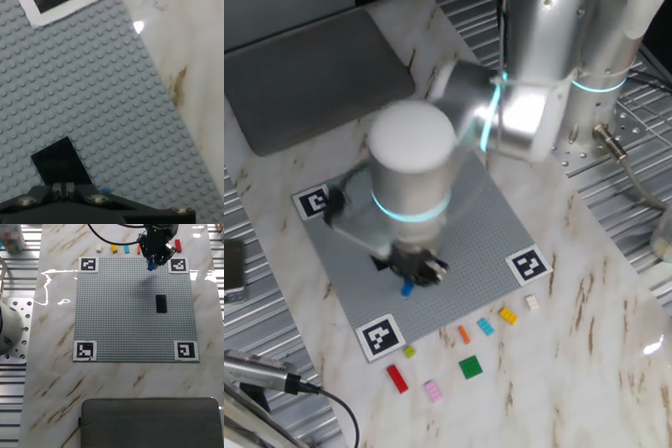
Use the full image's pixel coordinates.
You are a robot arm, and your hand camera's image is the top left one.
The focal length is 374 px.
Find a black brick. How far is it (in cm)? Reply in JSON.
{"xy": [60, 164], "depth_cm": 28.4}
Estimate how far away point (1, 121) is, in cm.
28.2
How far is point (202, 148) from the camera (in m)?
0.305
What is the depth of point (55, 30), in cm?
28.7
